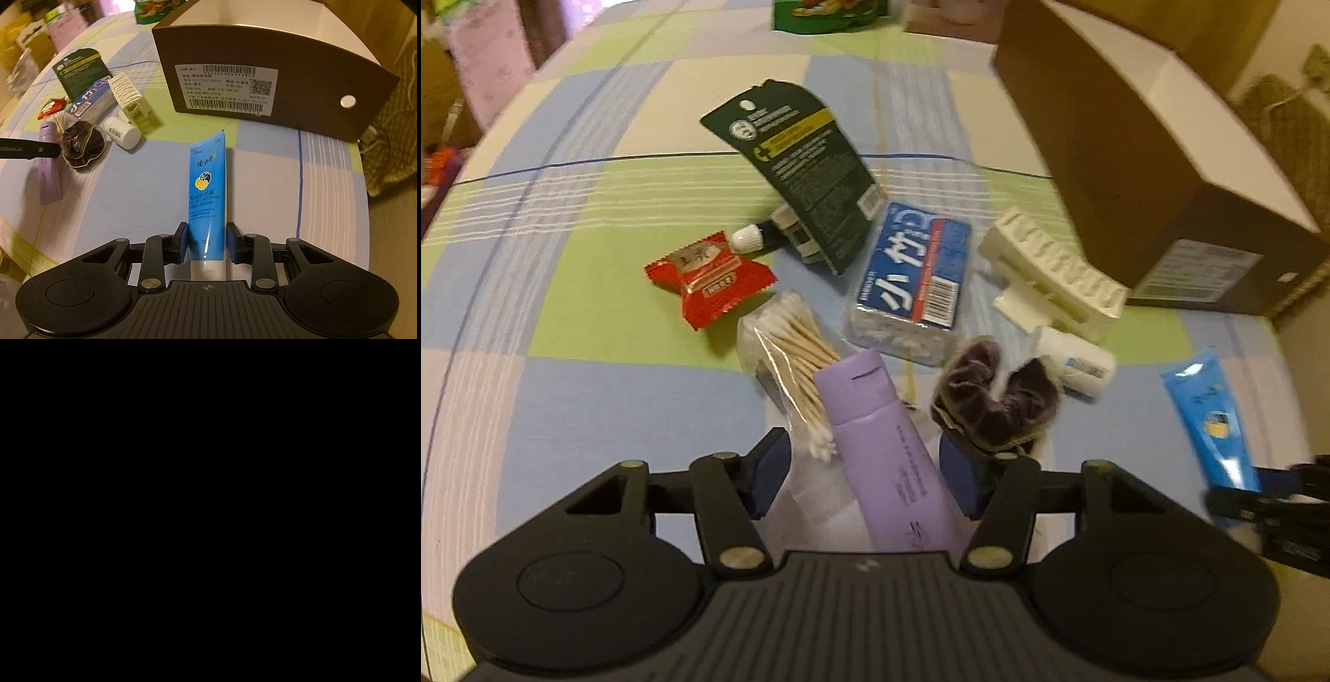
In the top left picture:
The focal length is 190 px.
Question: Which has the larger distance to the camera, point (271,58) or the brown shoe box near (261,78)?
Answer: the brown shoe box near (261,78)

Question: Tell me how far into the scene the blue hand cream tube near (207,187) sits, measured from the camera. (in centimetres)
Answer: 14.1 cm

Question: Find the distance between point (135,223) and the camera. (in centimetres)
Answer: 17.3 cm

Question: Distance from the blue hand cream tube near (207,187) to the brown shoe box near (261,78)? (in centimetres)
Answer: 11.3 cm

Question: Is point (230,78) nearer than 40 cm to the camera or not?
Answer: yes

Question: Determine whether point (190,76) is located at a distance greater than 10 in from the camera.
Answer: no

